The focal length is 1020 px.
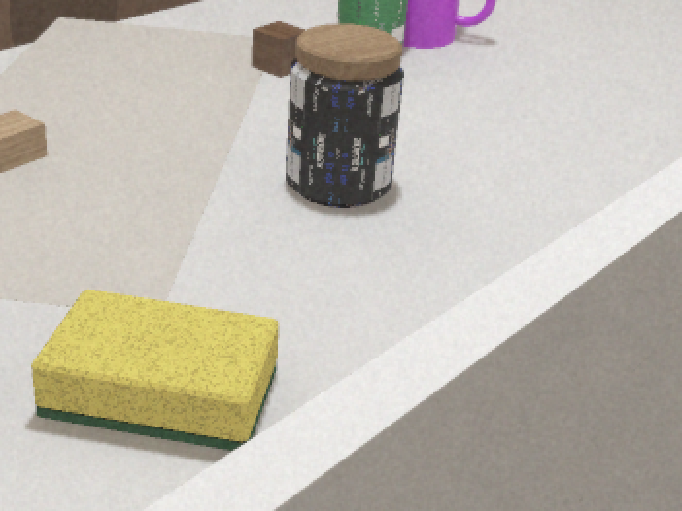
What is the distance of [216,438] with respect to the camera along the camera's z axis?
49.2 centimetres

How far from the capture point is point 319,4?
43.00 inches

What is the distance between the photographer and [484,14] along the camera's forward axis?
994 millimetres

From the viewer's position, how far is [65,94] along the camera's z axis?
84.1cm

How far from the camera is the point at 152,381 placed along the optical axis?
482mm

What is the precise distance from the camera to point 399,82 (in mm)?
678

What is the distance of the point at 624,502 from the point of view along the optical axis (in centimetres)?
47.3

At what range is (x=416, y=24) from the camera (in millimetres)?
985

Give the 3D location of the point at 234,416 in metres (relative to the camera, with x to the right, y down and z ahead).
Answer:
(-0.051, 0.076, 0.481)

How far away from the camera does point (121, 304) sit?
21.02 inches
